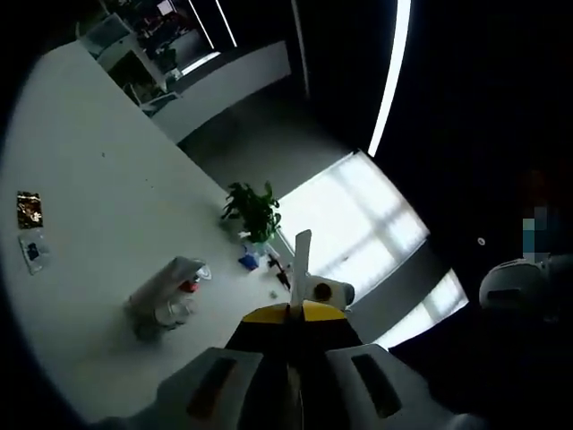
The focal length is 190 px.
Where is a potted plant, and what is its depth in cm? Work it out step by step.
Pixel: (249, 208)
Endpoints: (250, 187), (251, 243)
Apparent size = sqrt((251 - 250)^2 + (243 - 187)^2) = 56 px
Physical size ≈ 34.4 cm
Depth = focal length * physical size / apparent size = 190 * 34.4 / 56 = 116.7 cm
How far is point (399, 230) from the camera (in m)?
2.376
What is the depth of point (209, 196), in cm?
115.1
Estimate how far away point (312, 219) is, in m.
2.643
